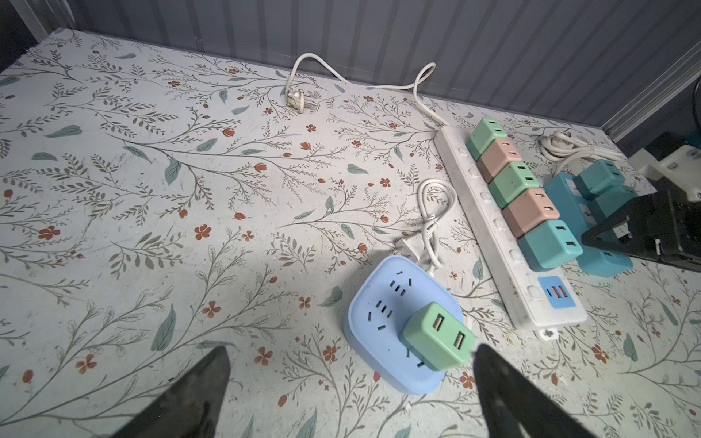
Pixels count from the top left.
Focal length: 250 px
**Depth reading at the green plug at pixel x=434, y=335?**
17.9 centimetres

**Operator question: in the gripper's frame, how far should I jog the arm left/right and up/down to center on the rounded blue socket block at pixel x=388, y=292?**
right by 3.8 centimetres / down by 7.9 centimetres

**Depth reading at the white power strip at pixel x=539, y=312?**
25.6 centimetres

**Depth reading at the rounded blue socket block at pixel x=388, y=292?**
23.8 centimetres

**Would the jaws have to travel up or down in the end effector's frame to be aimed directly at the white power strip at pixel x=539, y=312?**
down

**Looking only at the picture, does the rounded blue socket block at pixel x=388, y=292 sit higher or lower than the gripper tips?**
higher

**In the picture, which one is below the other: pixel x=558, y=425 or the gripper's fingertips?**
pixel x=558, y=425

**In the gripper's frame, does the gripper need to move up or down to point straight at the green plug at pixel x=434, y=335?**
down

